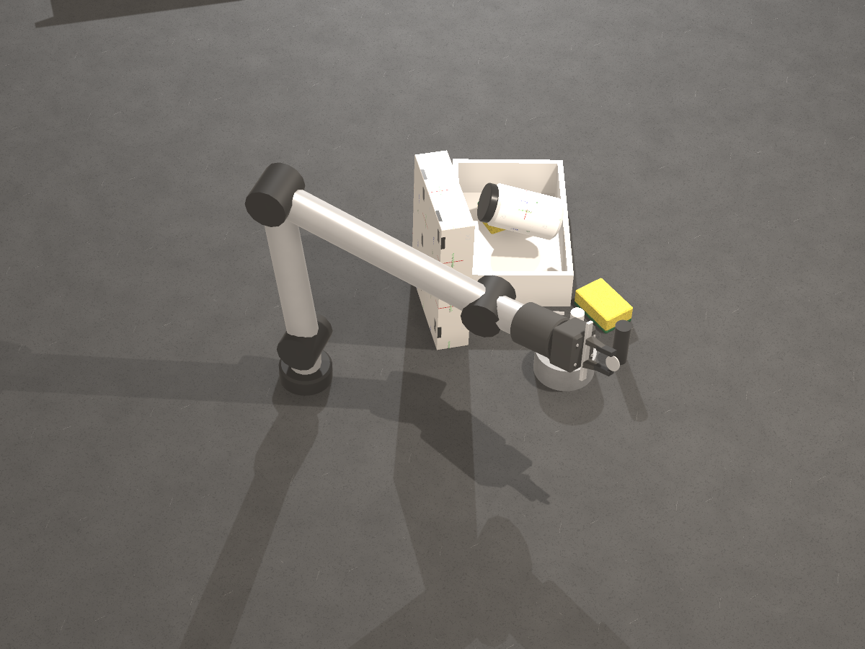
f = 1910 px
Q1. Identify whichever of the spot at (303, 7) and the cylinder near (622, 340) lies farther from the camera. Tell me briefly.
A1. The farther one is the spot at (303, 7).

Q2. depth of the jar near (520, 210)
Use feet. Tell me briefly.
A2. 10.8 feet from the camera.

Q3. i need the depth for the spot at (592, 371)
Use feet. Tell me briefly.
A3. Approximately 10.4 feet.

